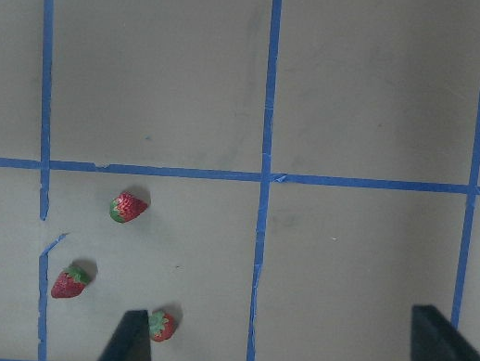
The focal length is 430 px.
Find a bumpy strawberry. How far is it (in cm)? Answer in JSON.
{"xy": [127, 207], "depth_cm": 45.5}
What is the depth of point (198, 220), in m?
0.486
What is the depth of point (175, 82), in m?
0.467
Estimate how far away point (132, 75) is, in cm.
46.5
